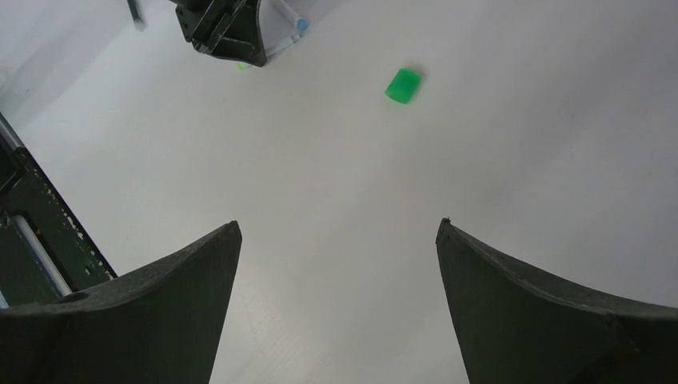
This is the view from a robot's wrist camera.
Ranking the chunky bright green cap near [402, 85] and the black base rail near [41, 232] by depth, the farther comes out as the black base rail.
The actual distance between the chunky bright green cap near [402, 85] and the black base rail near [41, 232] is close to 0.469 meters.
To fit around the chunky bright green cap near [402, 85], the fingers should spread 0.026 meters.
